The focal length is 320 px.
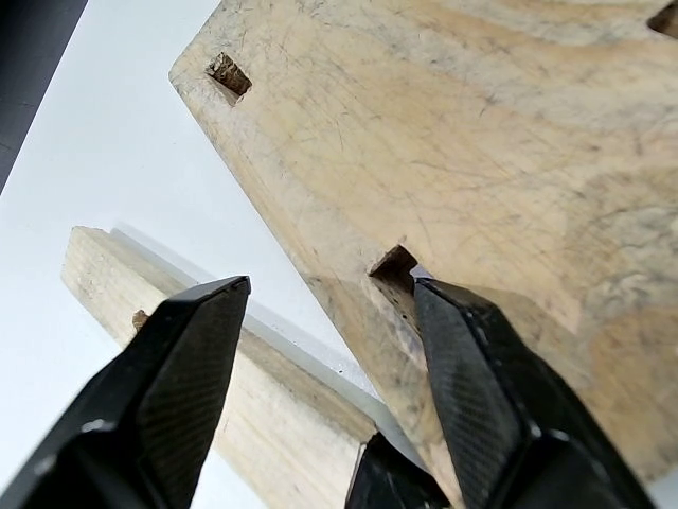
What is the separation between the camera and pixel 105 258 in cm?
17.8

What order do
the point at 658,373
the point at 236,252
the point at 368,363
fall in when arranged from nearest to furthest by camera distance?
the point at 658,373
the point at 368,363
the point at 236,252

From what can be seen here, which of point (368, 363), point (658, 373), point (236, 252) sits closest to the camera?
point (658, 373)

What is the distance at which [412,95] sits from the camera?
10.7 centimetres

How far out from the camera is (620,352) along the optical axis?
2.89 inches

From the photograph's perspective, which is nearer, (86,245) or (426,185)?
(426,185)

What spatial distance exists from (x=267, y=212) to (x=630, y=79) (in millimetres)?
115

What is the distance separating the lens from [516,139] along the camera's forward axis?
91 mm

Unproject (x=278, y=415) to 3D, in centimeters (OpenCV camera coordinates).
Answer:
(-2.2, 5.2, 11.5)

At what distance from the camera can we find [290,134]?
0.127m

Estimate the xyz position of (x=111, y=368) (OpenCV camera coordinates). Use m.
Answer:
(-0.041, 0.018, 0.058)

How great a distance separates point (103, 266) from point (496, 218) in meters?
0.194

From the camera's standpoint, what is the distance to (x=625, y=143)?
0.260 ft

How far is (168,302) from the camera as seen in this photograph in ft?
0.235

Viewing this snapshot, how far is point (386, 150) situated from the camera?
10.8 centimetres

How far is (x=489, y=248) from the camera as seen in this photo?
9.0 cm

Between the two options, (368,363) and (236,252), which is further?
(236,252)

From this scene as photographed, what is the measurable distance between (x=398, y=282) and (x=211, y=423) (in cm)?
6.7

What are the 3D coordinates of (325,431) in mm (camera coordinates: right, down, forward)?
(-4, 53, 107)

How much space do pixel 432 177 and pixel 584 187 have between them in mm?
39

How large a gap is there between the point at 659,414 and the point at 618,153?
0.201ft

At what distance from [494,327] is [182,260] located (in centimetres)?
15.2

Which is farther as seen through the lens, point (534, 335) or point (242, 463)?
point (242, 463)
